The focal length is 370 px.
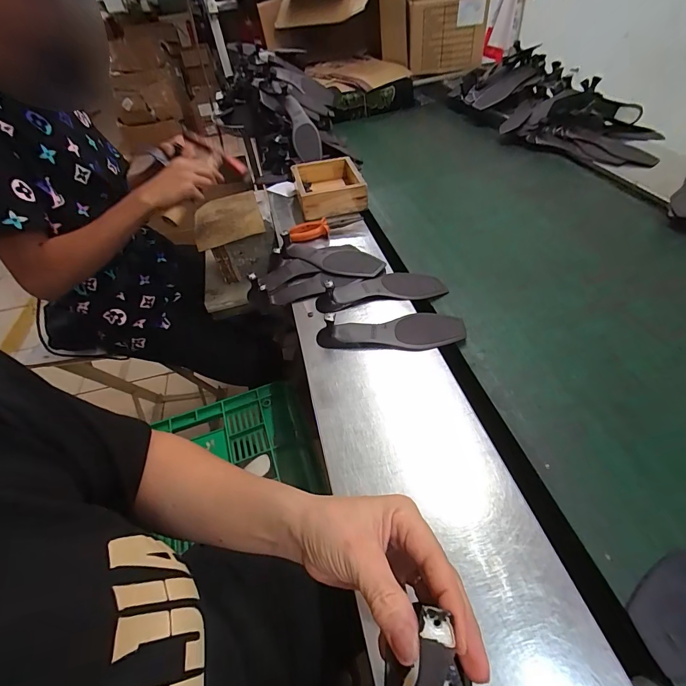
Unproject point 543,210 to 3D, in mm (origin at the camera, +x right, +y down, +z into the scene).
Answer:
(451, -298, 833)

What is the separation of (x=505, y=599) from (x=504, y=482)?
0.367 feet

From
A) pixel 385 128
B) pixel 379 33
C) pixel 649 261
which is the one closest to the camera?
pixel 649 261

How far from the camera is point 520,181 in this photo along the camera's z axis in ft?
3.117

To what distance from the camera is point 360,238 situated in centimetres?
80.4

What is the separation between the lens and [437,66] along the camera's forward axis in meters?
1.730

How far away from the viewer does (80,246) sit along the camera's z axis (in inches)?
26.48

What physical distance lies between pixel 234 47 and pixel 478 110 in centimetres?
88.7

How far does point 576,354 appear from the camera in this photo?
0.547m

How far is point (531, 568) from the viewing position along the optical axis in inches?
13.82

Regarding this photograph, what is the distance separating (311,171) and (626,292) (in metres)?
0.754

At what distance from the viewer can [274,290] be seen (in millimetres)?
691

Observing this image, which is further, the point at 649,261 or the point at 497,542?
the point at 649,261

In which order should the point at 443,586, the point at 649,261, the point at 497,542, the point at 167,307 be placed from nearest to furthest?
the point at 443,586, the point at 497,542, the point at 649,261, the point at 167,307

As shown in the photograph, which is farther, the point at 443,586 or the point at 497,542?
the point at 497,542

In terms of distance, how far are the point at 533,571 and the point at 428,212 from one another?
0.721 meters

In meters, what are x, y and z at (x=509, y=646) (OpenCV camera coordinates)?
(0.142, 0.258, 0.315)

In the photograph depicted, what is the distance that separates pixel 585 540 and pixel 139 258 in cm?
96.9

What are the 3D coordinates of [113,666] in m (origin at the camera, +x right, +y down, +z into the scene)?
(-0.111, 0.156, 0.179)

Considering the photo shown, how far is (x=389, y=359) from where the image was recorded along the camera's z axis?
1.790 ft

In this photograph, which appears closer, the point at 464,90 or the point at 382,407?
the point at 382,407

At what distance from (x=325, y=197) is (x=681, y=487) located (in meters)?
0.774

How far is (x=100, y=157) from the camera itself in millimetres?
828
